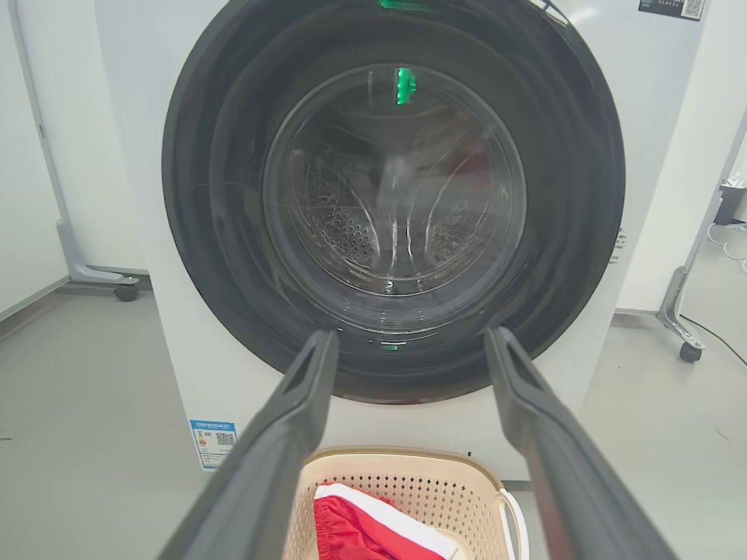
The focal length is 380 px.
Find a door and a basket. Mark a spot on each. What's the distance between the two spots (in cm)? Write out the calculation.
Door: pixel (583, 194), depth: about 34.6 cm
Basket: pixel (404, 467), depth: about 49.4 cm
Difference in the image plane: about 36.7 cm
Depth difference = 49.4 - 34.6 = 14.8 cm
Total distance = sqrt(difference in the image plane^2 + depth difference^2) = sqrt(36.7^2 + 14.8^2) = 39.6 cm
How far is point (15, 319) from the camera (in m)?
0.788
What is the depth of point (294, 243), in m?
0.426
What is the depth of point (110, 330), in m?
0.817
